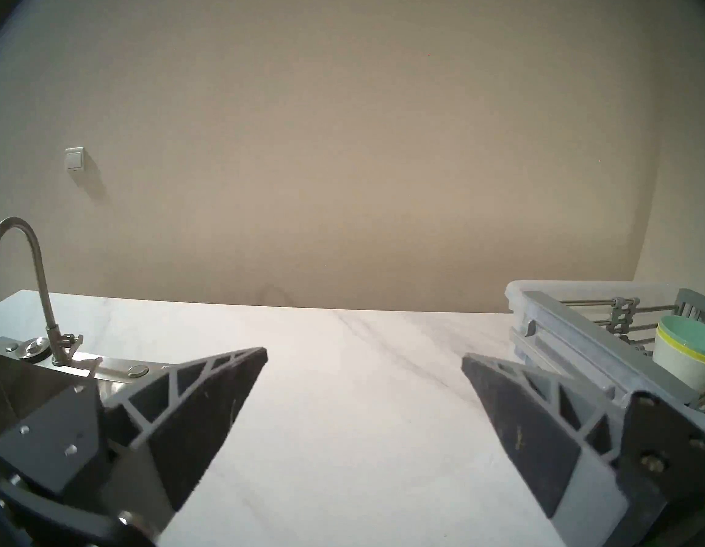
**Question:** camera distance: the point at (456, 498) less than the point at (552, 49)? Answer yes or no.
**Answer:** yes

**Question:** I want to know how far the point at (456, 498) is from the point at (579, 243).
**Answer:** 113.5 cm

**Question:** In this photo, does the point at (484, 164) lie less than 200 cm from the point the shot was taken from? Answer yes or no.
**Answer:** yes

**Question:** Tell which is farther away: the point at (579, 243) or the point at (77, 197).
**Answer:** the point at (579, 243)

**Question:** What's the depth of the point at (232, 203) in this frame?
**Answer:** 94.0 cm

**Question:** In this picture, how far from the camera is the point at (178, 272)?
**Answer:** 100.7 cm

